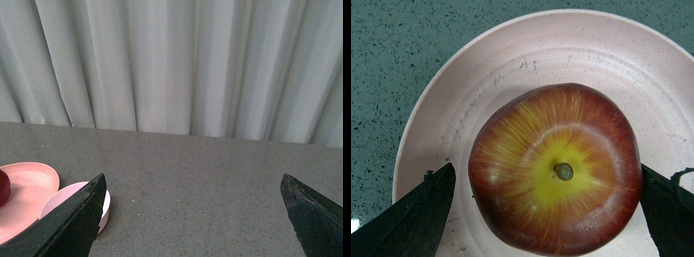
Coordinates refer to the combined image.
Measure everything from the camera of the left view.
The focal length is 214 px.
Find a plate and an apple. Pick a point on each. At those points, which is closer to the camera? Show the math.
Plate: at (26, 187), depth ≈ 48.3 cm
Apple: at (3, 187), depth ≈ 43.7 cm
Comparison: 43.7 < 48.3
Closer: apple
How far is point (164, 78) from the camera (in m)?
0.595
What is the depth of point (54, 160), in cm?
57.4
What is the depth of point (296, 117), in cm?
63.1
